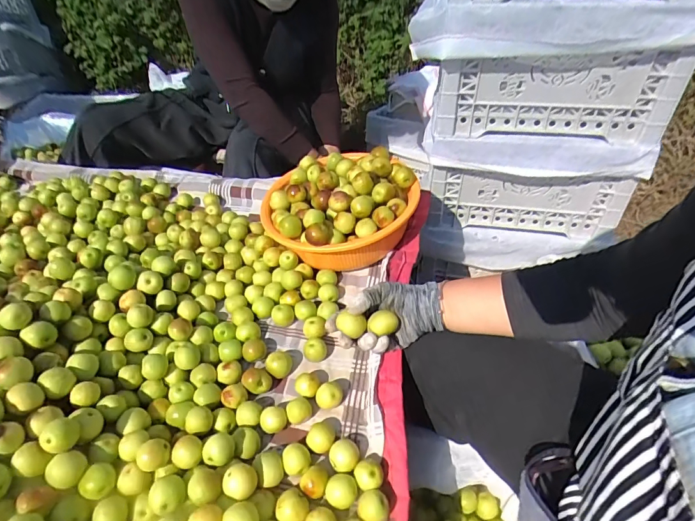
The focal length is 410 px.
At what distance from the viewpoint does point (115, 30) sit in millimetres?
1940

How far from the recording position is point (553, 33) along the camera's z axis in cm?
67.0

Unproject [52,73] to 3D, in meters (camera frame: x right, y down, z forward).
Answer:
(-1.383, -0.879, 1.919)

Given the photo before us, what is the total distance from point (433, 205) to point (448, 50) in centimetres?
33.3

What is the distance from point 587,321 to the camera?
40.2 centimetres

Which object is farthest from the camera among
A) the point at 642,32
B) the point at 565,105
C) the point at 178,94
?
the point at 178,94

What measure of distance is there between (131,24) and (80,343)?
2.02m

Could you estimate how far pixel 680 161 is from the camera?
1.70 m

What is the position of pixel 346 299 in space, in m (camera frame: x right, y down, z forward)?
(-0.002, 0.061, 0.644)

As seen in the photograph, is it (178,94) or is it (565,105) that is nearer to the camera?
(565,105)

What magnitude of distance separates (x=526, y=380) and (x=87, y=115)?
115.5cm

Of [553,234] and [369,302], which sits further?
[553,234]

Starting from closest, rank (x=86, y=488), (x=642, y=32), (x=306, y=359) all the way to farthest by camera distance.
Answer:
(x=86, y=488) < (x=306, y=359) < (x=642, y=32)

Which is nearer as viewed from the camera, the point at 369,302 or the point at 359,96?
the point at 369,302

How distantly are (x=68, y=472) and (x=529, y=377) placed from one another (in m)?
0.51

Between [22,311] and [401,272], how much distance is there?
50.0 centimetres

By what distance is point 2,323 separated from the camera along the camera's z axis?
474 mm

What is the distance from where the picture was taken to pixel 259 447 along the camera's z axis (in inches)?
18.56

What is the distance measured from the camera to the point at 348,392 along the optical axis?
531 mm

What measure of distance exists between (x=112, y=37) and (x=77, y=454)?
7.080 ft

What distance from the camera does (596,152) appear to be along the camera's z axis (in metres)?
0.79

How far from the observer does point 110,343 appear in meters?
0.55

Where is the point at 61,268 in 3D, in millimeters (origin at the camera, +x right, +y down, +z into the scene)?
(-430, 12, 614)
